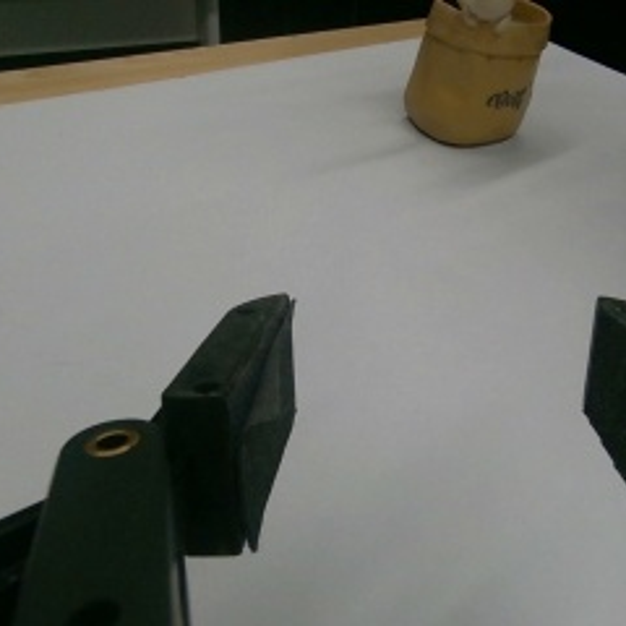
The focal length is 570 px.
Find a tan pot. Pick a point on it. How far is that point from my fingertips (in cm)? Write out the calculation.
Where the fingertips would meet: at (437, 345), depth ≈ 11.2 cm
Tan pot: at (468, 92), depth ≈ 34.6 cm
Forward = object depth - fingertip depth = 34.6 - 11.2 = 23.4 cm
Right of the fingertips ≈ 4.1 cm
Down from the fingertips ≈ -14.1 cm
Distance = √(forward² + right² + down²) = √(23.4² + 4.1² + (-14.1)²) = 27.6 cm
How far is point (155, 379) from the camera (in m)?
0.20
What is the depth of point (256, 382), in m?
0.08
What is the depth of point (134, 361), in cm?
20.5
